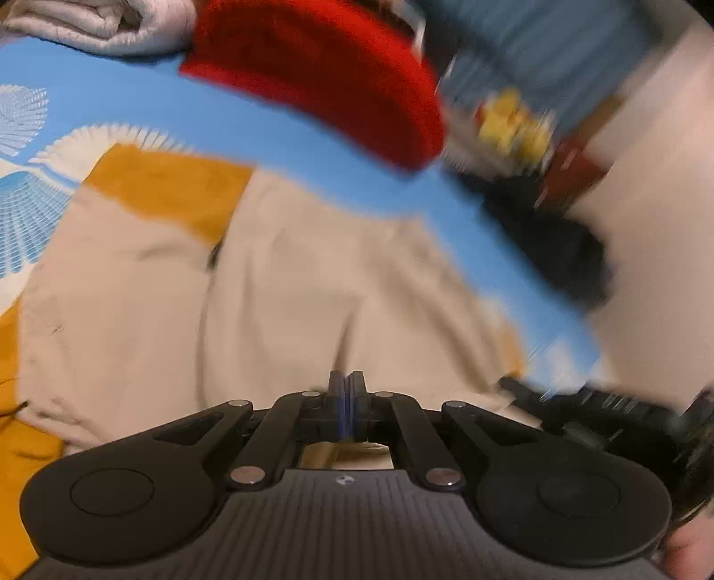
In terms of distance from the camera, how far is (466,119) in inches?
40.23

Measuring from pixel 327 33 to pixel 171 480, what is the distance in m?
0.597

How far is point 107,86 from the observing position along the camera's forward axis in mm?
309

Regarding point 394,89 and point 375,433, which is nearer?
point 375,433

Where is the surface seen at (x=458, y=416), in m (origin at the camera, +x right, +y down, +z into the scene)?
(0.031, 0.033, 0.085)

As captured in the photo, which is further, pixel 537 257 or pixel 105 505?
pixel 537 257

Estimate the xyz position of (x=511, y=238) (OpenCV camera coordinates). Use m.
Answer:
(0.456, -0.167, 0.835)

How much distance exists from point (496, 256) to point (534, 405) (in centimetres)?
51.4

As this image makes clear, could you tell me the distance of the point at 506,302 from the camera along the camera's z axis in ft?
1.797

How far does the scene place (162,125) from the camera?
327mm

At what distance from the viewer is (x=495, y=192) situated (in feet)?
2.967

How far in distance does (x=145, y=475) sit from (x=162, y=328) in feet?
0.489

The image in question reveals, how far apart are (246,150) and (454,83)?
1612 mm

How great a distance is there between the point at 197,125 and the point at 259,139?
94mm

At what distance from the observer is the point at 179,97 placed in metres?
0.387

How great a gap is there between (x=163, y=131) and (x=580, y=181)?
153.6cm

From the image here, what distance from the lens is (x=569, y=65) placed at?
125.2 cm

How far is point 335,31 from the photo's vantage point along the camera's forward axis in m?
0.414

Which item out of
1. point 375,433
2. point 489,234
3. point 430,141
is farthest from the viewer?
point 489,234

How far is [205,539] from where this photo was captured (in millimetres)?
39

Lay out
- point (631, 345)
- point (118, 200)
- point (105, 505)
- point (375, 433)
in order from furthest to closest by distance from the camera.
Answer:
point (631, 345) → point (118, 200) → point (375, 433) → point (105, 505)

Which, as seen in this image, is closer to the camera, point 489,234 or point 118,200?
point 118,200

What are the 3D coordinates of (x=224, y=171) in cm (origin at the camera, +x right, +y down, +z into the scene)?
(-12.2, -12.6, 29.4)
